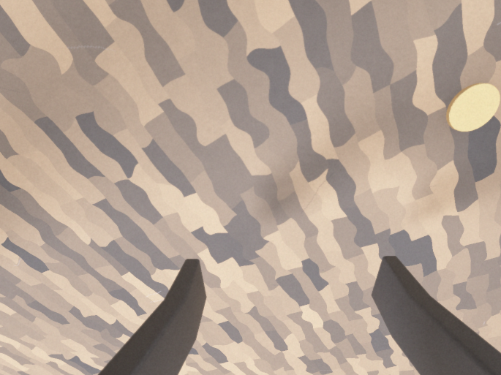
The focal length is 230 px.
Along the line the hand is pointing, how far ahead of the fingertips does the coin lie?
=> 2.9 centimeters
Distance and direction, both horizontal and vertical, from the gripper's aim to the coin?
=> 7.3 centimeters to the right / 6.3 centimeters up
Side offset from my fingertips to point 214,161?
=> 3.3 centimeters to the left
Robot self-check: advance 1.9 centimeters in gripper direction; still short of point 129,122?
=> yes
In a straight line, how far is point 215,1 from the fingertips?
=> 10.6 centimeters
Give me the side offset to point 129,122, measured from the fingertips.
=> 6.9 centimeters to the left
